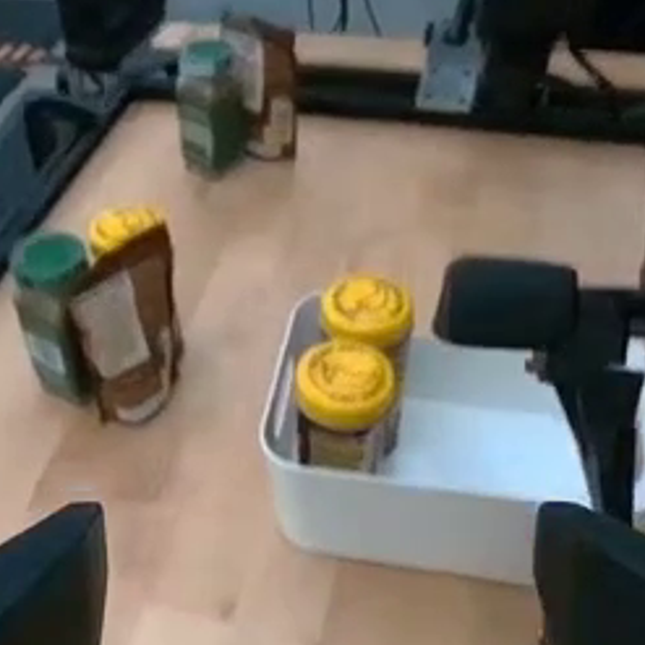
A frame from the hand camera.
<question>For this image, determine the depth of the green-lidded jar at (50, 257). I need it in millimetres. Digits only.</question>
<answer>495</answer>
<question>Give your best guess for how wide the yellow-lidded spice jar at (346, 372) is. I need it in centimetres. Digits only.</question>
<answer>4.3</answer>
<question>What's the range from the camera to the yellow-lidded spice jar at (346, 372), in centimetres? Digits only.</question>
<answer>40.8</answer>
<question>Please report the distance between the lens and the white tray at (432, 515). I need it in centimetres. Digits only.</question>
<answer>41.5</answer>
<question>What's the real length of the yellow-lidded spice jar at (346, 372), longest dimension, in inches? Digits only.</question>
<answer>2.4</answer>
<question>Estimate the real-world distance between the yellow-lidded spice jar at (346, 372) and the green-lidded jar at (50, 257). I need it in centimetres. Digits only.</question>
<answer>19.6</answer>
